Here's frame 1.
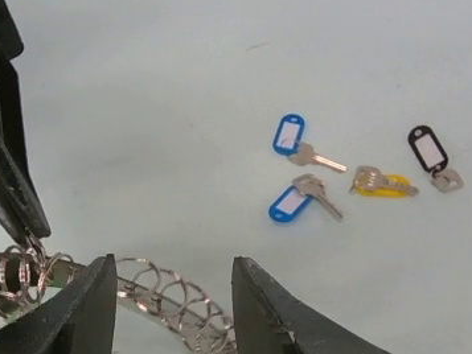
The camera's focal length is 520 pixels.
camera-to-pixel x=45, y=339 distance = 0.08 m.
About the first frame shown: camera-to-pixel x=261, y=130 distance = 0.49 m.
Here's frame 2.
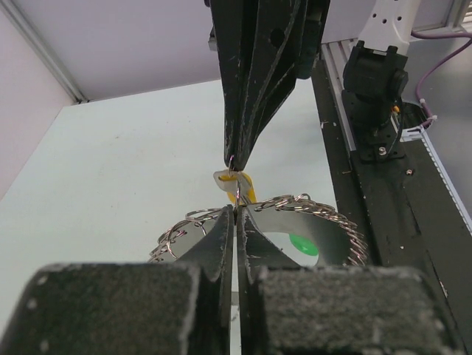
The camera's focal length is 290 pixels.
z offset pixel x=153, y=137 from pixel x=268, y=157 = 0.11 m.
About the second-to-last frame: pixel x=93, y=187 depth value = 0.45 m.
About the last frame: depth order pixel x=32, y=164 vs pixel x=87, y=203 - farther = Pixel x=32, y=164.
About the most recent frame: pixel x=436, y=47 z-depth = 0.63 m.
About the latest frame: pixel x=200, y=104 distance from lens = 0.70 m.
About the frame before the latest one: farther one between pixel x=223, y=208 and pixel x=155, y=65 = Pixel x=155, y=65.
